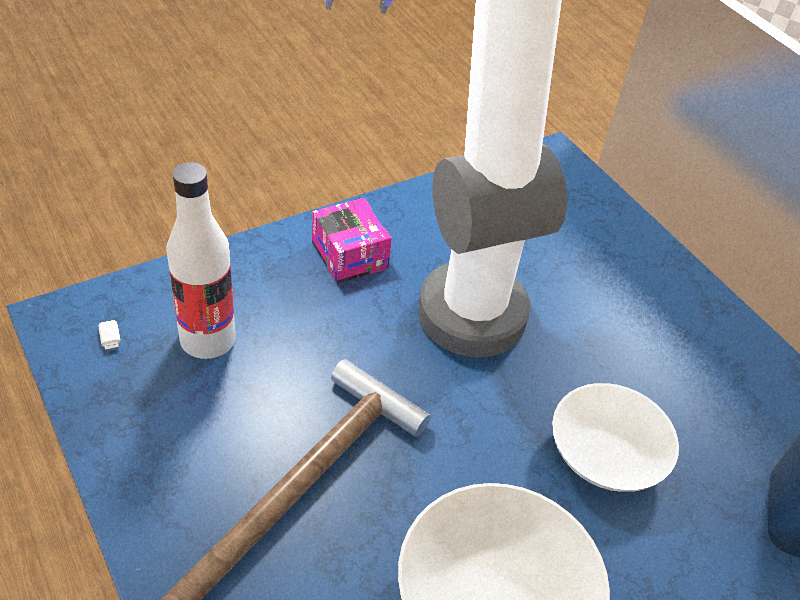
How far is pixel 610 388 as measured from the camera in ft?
3.09

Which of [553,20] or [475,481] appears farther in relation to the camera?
[475,481]

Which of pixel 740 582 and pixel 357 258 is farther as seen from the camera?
pixel 357 258

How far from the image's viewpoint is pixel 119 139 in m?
2.65

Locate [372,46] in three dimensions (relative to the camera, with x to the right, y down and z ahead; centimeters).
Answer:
(-9.5, -87.9, 310.9)

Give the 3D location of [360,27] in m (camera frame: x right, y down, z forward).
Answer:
(-0.140, -0.968, 3.186)

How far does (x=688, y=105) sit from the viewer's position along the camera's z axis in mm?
1214

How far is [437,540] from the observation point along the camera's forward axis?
81.9cm

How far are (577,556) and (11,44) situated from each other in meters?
2.77

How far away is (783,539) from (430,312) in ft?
1.37

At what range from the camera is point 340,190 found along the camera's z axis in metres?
2.58

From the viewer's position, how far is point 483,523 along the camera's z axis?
32.96 inches

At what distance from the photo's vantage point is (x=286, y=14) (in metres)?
3.20

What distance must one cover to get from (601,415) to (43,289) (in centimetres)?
170.1

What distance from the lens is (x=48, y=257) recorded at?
7.573 feet

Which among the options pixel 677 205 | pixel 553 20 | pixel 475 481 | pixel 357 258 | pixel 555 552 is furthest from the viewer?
pixel 677 205

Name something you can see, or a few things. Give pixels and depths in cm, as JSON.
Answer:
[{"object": "box", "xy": [351, 240], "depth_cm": 102.7}, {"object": "hammer", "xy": [303, 475], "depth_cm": 84.6}]

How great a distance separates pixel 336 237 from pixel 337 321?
9.7 cm
